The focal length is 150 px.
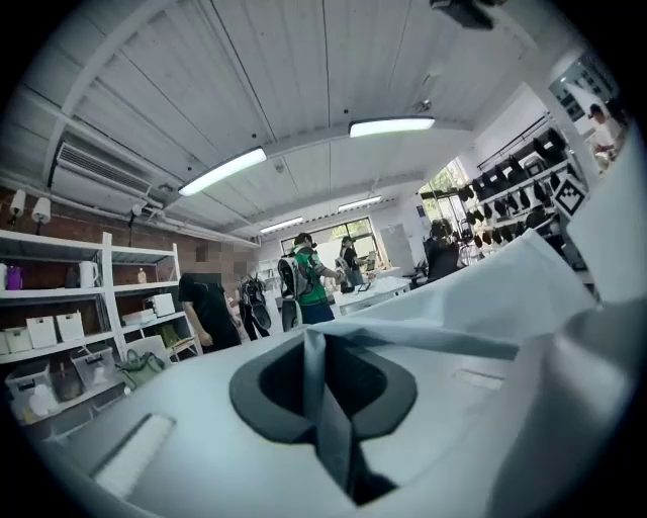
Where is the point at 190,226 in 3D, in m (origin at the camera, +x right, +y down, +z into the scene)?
(-2.520, -0.601, 2.405)

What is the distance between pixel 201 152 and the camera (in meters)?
1.411

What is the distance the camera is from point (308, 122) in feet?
5.091

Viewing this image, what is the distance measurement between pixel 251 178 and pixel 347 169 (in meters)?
1.856

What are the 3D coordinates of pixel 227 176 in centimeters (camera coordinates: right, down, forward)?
(-147.9, -129.0, 205.6)

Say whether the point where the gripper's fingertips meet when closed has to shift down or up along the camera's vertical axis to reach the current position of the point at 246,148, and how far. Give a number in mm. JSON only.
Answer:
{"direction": "up", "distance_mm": 1502}

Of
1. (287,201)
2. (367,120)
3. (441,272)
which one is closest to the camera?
(367,120)

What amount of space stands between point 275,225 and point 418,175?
13.842 feet

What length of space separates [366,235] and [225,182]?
179.01 inches

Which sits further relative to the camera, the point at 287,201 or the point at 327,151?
the point at 287,201

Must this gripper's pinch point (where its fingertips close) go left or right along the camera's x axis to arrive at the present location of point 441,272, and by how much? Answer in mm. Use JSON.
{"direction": "right", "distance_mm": 1519}

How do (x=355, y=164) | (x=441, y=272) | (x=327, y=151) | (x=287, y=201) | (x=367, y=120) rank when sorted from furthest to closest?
(x=287, y=201)
(x=355, y=164)
(x=327, y=151)
(x=441, y=272)
(x=367, y=120)

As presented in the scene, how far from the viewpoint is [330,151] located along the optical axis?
2.207 metres

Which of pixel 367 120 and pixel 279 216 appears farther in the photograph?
pixel 279 216

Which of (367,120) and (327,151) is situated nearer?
(367,120)

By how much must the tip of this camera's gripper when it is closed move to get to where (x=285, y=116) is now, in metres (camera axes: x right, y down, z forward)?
(-0.413, -1.683, 1.267)

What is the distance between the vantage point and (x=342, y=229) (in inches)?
214.42

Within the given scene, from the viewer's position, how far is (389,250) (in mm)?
5182

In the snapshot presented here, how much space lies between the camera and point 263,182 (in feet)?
8.360

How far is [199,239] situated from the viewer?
3076 millimetres

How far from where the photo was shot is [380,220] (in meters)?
5.365

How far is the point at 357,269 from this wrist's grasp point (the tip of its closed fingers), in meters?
2.805

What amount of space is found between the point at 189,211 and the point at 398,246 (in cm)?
612.5

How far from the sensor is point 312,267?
1.575 m

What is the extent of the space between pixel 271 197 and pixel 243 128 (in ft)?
6.008

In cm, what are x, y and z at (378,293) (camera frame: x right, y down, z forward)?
(55.2, 35.1, 137.9)

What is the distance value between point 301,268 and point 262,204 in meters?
2.499
